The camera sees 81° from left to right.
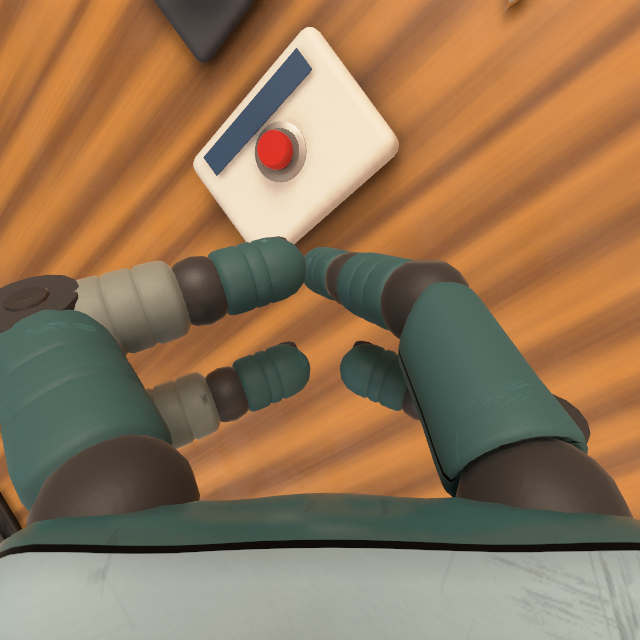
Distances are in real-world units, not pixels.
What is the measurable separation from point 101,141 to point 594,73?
14.02 inches

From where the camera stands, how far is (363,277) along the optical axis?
0.089 metres

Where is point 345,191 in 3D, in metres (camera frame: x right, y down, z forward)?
(0.016, -0.082, 0.236)

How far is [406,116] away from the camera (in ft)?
0.771

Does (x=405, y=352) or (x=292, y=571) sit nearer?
(x=292, y=571)

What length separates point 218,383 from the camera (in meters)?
0.103

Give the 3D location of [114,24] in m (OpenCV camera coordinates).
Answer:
(-0.160, -0.230, 0.289)

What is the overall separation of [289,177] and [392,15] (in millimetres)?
114

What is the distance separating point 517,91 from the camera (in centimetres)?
21.3

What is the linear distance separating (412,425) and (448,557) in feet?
0.862

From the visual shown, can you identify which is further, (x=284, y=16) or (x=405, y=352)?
(x=284, y=16)

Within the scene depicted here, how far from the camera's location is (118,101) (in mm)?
303

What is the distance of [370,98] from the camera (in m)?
0.239

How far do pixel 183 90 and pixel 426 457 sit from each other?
335mm

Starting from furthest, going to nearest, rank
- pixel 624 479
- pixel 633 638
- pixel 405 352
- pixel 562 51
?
pixel 624 479 → pixel 562 51 → pixel 405 352 → pixel 633 638

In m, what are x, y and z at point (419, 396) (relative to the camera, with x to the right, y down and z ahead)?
(0.016, 0.013, 0.061)

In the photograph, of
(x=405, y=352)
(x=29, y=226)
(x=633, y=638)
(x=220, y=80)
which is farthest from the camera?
(x=29, y=226)

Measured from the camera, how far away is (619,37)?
0.193 meters

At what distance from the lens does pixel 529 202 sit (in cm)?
22.3

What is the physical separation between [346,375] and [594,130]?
0.690 feet

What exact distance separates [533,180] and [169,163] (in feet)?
0.869

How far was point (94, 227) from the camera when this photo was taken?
0.342 meters

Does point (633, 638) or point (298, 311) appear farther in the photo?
point (298, 311)
